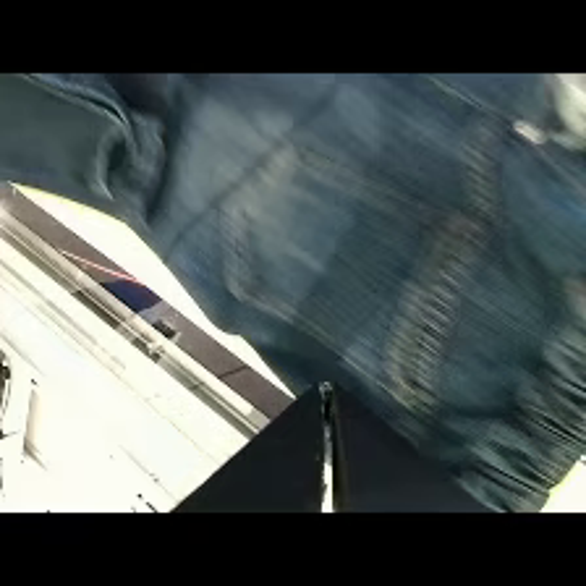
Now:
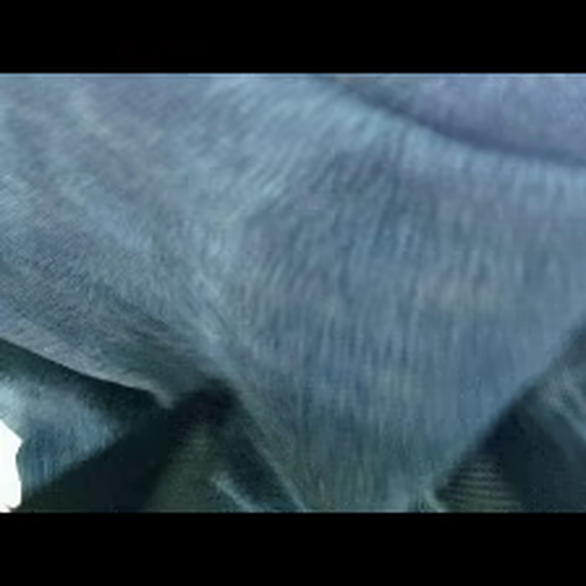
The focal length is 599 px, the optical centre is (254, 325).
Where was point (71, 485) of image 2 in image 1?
on the gripper
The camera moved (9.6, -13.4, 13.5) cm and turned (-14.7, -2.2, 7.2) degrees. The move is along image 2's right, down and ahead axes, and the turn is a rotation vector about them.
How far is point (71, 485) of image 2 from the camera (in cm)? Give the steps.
Same point in image 1: it moves with the camera, so can't triangulate
Estimated depth ≈ 10.8 cm
